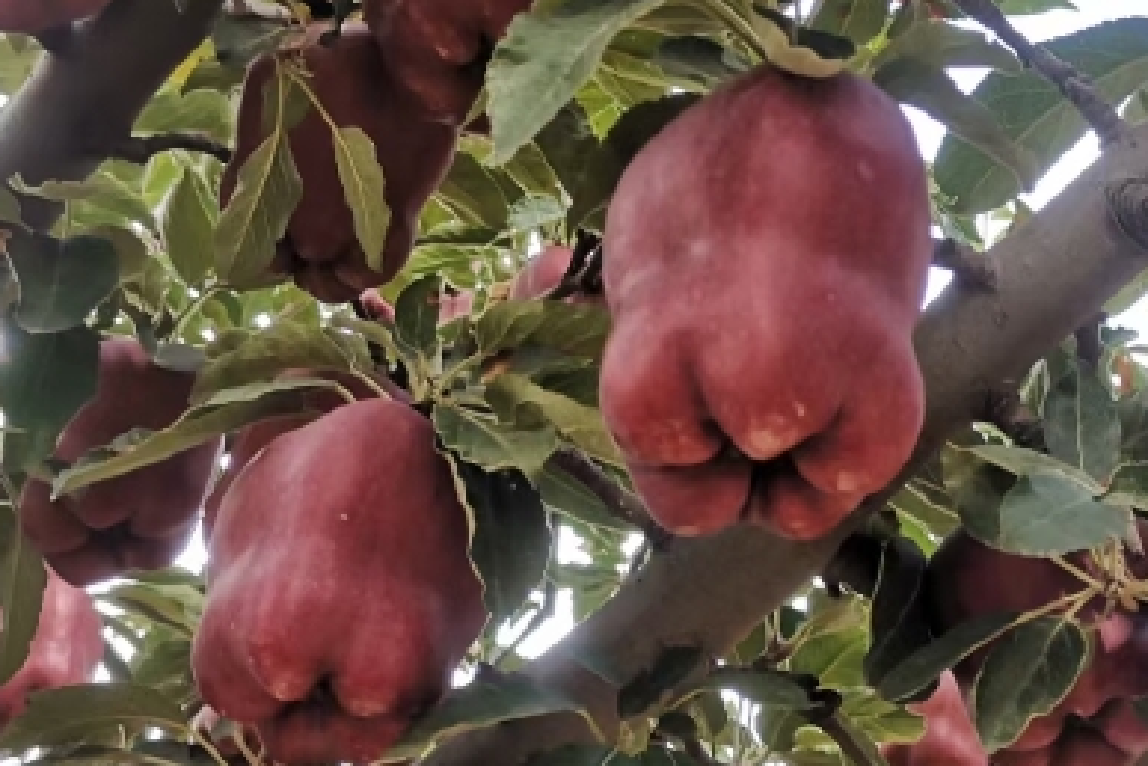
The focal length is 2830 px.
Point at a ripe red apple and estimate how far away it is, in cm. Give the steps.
Location: (766, 307)
Edges: (737, 521), (796, 81)
Size in pixels = √((796 - 737)² + (521 - 81)²) = 444 px
Real size ≈ 8.7 cm
Distance = focal length × real size / size in pixels = 2830 × 8.7 / 444 = 55.5 cm
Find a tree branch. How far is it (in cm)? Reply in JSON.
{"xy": [1027, 51], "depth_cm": 63.7}
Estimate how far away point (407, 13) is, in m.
0.647
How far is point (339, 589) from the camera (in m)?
0.607
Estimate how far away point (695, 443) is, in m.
0.554
